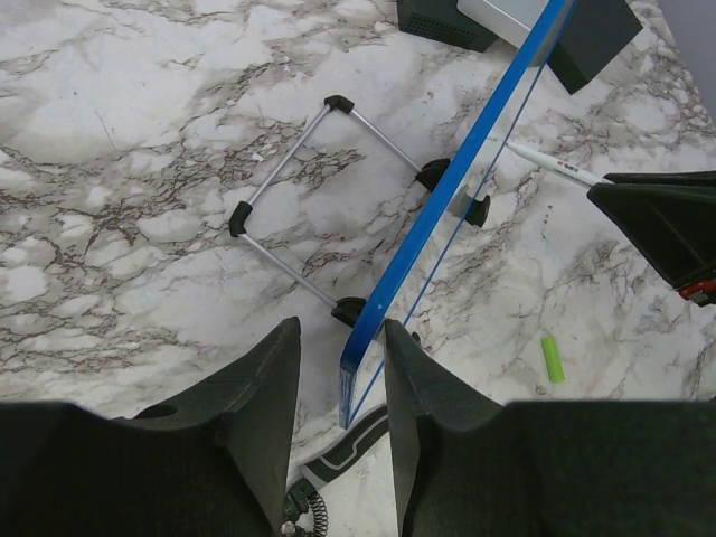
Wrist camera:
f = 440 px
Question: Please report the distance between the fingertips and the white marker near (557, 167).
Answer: about 23 centimeters

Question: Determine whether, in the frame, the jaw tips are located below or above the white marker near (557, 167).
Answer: below

